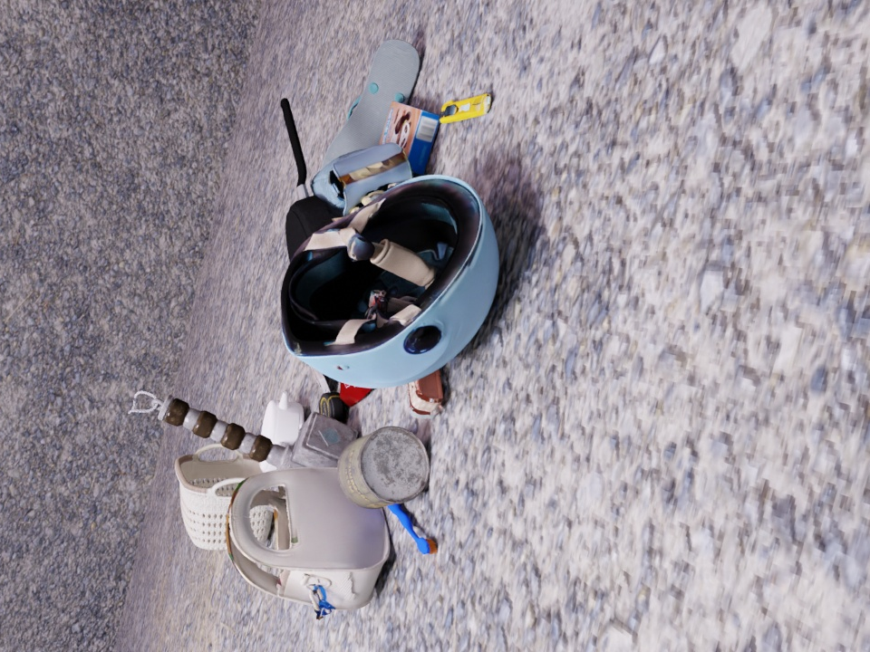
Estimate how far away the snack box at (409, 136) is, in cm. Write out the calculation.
Edge pixels: (431, 112), (413, 176)
Real span across the view ~ 9.9 cm
Apparent span = sqrt((431 - 413)**2 + (176 - 112)**2) = 66 px
Focal length ~ 830 px
Distance from the camera = focal length * real span / apparent span = 830 * 9.9 / 66 = 124.5 cm
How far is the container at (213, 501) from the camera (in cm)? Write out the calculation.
Edge pixels: (218, 443), (218, 550)
Real span across the view ~ 20.1 cm
Apparent span = 550 - 443 = 107 px
Distance from the camera = focal length * real span / apparent span = 830 * 20.1 / 107 = 155.9 cm
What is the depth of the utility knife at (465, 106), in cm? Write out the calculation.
Edge pixels: (440, 114), (491, 103)
Real span across the view ~ 6.7 cm
Apparent span = sqrt((491 - 440)**2 + (114 - 103)**2) = 52 px
Distance from the camera = focal length * real span / apparent span = 830 * 6.7 / 52 = 106.9 cm
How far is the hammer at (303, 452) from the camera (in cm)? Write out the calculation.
Edge pixels: (128, 410), (352, 439)
Real span across the view ~ 33.0 cm
Apparent span = sqrt((352 - 128)**2 + (439 - 410)**2) = 226 px
Distance from the camera = focal length * real span / apparent span = 830 * 33.0 / 226 = 121.2 cm
